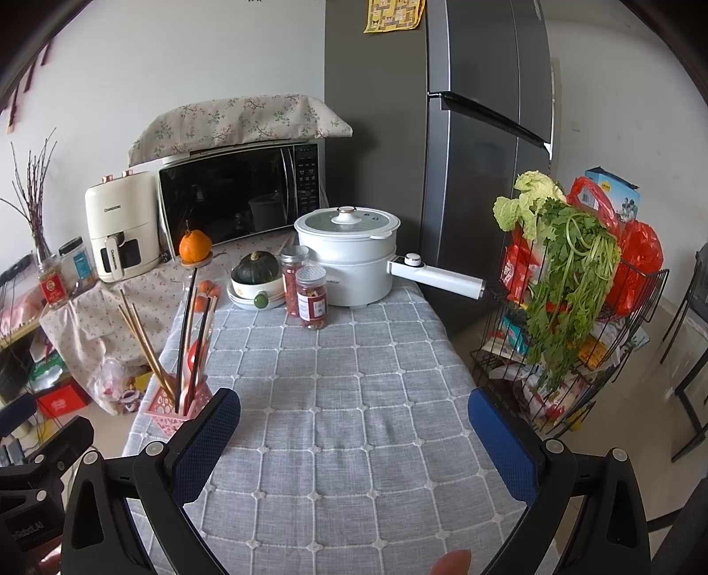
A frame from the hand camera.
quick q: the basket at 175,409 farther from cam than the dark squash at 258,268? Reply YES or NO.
NO
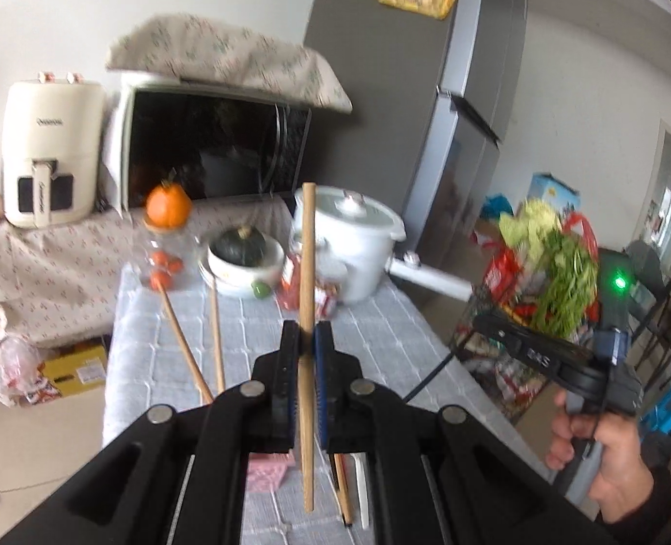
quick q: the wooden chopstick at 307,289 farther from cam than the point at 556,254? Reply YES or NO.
NO
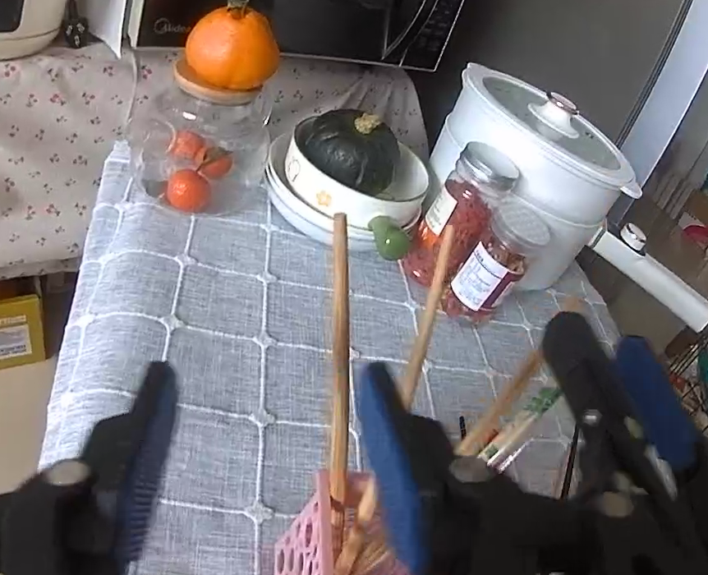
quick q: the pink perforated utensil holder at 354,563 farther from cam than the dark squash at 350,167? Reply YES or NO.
NO
